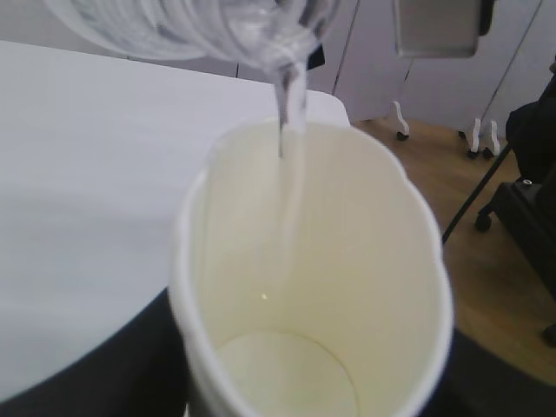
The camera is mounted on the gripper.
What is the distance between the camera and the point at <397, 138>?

About 1.876 m from the camera.

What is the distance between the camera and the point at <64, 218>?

About 0.280 m from the camera.

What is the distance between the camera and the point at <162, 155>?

About 0.353 m from the camera.

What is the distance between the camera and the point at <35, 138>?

About 0.341 m from the camera.

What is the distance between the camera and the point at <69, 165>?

About 0.323 m from the camera.

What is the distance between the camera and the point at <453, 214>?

About 1.501 m from the camera.

